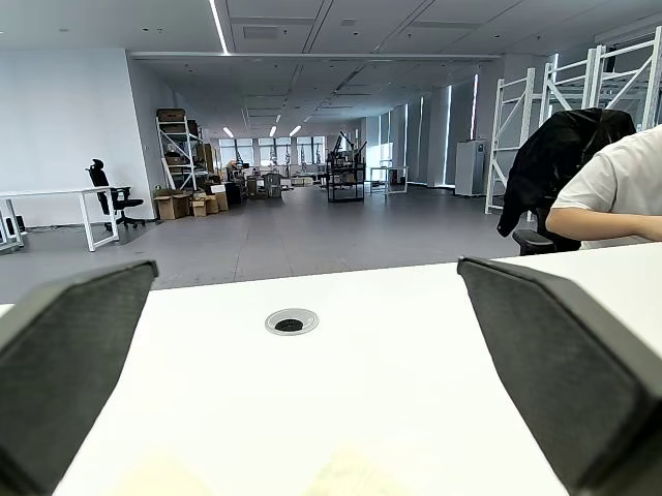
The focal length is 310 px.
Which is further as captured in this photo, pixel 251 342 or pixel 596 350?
pixel 251 342

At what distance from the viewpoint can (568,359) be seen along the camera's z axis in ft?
0.191

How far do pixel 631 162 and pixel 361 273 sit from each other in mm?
872

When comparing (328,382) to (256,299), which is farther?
(256,299)

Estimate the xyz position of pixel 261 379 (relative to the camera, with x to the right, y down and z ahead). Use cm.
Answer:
(-6.1, 10.3, 27.6)

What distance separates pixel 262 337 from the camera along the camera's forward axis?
1.139ft

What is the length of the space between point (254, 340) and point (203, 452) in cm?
14.5

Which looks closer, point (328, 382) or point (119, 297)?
point (119, 297)

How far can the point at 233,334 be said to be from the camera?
35.6 cm

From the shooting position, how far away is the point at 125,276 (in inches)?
3.16

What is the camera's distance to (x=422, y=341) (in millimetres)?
334

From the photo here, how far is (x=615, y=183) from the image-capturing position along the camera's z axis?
0.859m

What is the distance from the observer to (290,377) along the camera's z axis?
278 millimetres

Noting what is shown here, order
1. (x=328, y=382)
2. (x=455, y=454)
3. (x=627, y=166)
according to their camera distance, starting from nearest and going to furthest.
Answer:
(x=455, y=454) < (x=328, y=382) < (x=627, y=166)

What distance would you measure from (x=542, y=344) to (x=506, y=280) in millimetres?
16

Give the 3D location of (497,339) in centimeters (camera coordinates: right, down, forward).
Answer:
(4.2, 1.9, 7.9)

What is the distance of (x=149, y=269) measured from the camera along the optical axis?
90 millimetres

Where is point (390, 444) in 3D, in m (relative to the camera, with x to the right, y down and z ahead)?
(0.039, 0.119, 0.204)

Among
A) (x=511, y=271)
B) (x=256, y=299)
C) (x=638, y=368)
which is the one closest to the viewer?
(x=638, y=368)

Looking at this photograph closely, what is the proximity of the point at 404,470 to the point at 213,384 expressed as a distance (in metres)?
0.169

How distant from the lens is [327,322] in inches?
14.78

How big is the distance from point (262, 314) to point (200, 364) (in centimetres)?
11.1

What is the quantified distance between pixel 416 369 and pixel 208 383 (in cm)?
18.5
